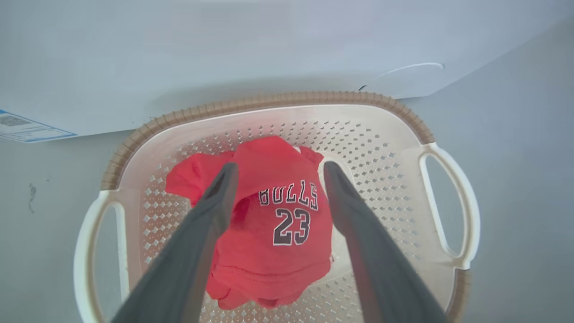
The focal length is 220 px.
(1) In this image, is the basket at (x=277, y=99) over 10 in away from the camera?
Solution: Nope.
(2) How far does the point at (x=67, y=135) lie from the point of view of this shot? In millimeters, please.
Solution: 286 mm.
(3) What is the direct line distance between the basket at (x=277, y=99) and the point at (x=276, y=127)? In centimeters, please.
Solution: 4.3 cm.
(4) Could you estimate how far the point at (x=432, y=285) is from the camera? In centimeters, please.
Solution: 21.4 cm.
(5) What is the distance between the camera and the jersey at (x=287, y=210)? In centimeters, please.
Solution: 20.4 cm.
